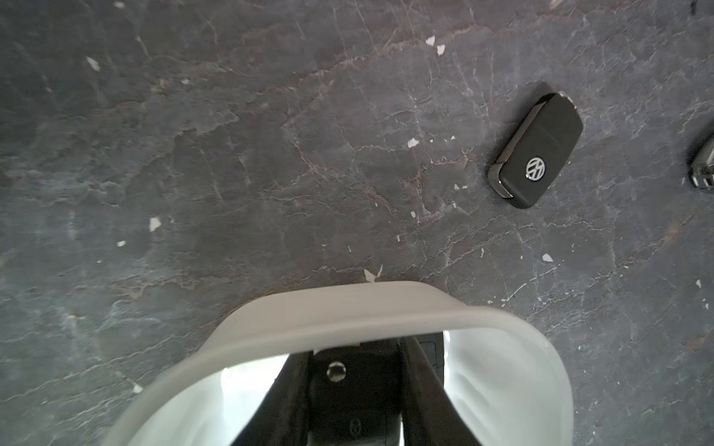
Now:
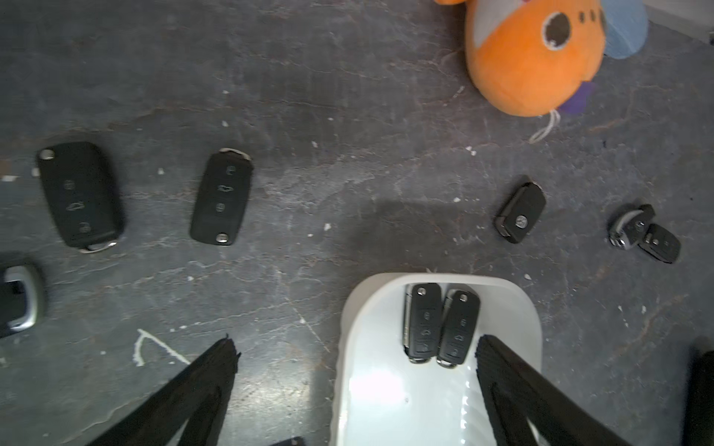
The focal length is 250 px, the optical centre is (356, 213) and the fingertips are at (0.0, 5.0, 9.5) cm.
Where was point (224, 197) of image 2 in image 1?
out of view
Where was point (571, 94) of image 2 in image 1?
out of view
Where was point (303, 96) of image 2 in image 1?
out of view
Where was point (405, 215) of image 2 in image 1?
[311, 182]
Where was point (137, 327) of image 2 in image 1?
out of view
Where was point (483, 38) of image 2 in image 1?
out of view
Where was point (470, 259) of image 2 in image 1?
[444, 243]
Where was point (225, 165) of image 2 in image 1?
out of view
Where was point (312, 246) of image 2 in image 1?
[130, 262]
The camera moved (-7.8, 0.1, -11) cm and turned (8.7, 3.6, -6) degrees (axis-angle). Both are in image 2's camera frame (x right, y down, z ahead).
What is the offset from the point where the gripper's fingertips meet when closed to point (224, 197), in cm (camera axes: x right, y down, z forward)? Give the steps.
Match in image 1: out of view, so can't triangulate
Estimated depth ≈ 18.6 cm
Right of the camera = (x - centre x) * depth / focal length = (224 - 356) * 18.6 / 250 = -9.8 cm
Down from the camera = (y - centre y) * depth / focal length = (197 - 213) * 18.6 / 250 = -1.2 cm
From the fingertips = (right, down, depth) - fingertips = (-9.8, -1.2, 18.6) - (0.0, 5.0, 9.5) = (-9.8, -6.2, 9.1) cm
Between the fingers? no
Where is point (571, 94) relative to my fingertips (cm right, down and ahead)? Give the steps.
Match in image 1: out of view, so can't triangulate
Estimated depth ≈ 20.9 cm
Right of the camera ≈ 18.0 cm
Down from the camera ≈ -9.3 cm
From the fingertips = (right, down, depth) - fingertips = (18.0, -9.3, 20.9) - (0.0, 5.0, 9.5) = (18.0, -14.3, 11.4) cm
Between the fingers? no
